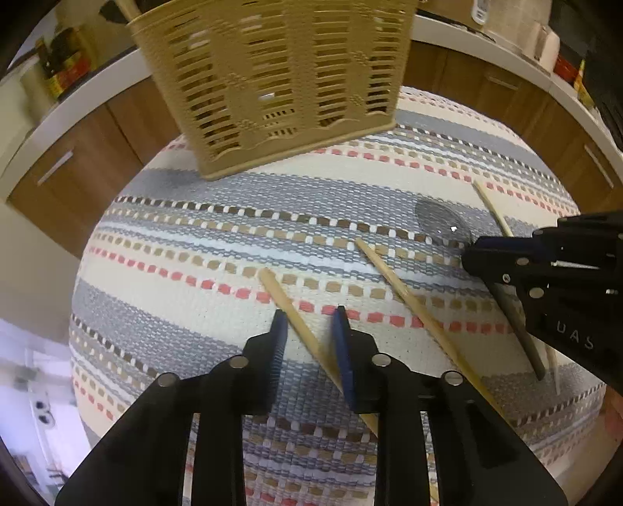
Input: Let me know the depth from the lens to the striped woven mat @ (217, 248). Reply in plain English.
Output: The striped woven mat @ (217, 248) sits 15.0 centimeters from the camera.
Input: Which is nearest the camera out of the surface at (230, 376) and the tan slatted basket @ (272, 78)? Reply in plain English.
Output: Between the tan slatted basket @ (272, 78) and the surface at (230, 376), the nearer to the camera turns out to be the surface at (230, 376).
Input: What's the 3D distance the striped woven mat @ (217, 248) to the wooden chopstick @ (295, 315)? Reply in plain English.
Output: The distance from the striped woven mat @ (217, 248) to the wooden chopstick @ (295, 315) is 6.9 centimeters.
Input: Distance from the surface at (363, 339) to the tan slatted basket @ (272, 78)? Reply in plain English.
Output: The actual distance between the tan slatted basket @ (272, 78) and the surface at (363, 339) is close to 15.4 centimeters.
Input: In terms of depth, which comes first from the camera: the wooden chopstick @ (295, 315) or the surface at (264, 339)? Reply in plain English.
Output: Measured from the camera, the closer of the wooden chopstick @ (295, 315) and the surface at (264, 339) is the surface at (264, 339).
